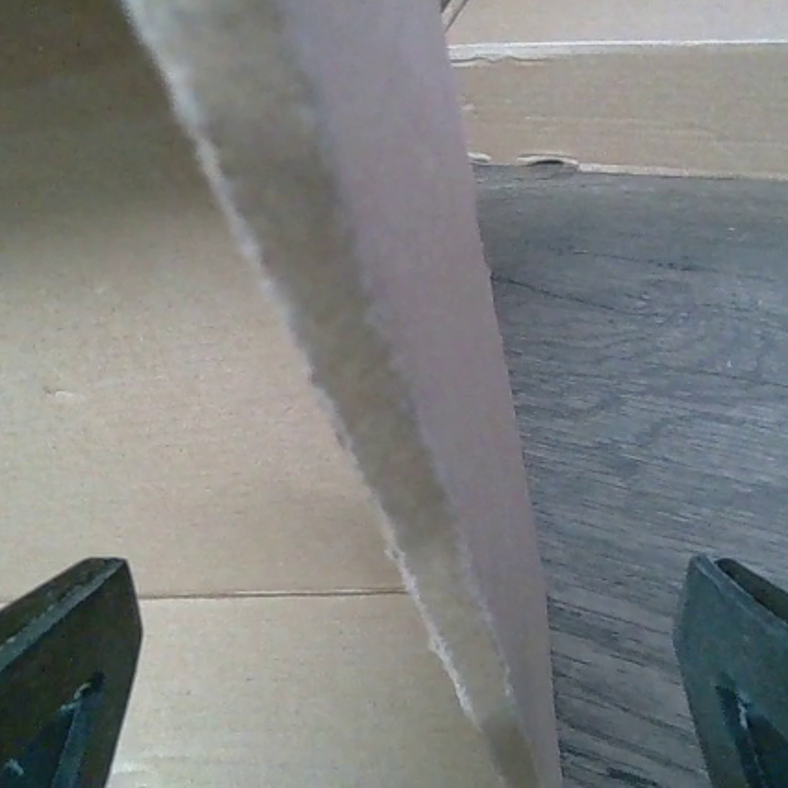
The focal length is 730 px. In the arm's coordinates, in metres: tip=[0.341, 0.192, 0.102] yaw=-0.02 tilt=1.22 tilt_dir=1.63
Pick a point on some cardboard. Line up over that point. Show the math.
Cardboard: pixel (779, 47)
Where the gripper would land: (498, 778)
Offset right in the image ~ 0.114 m
Offset up in the image ~ 0.186 m
Image right, in the arm's axes = (cos(yaw), sin(yaw)) = (cos(-0.02), sin(-0.02)) = (1.000, -0.020)
Image up, in the arm's axes = (-sin(yaw), cos(yaw)) = (0.020, 1.000)
Move = offset right * image right + offset up * image up = 0.114 * (1.000, -0.020) + 0.186 * (0.020, 1.000) = (0.118, 0.184) m
New position = tip + move = (0.341, 0.192) + (0.118, 0.184) = (0.459, 0.376) m
Distance to move = sqrt(0.118**2 + 0.184**2) = 0.219 m
Lined up to begin with (within 0.02 m)? 0.219 >= 0.02, so no
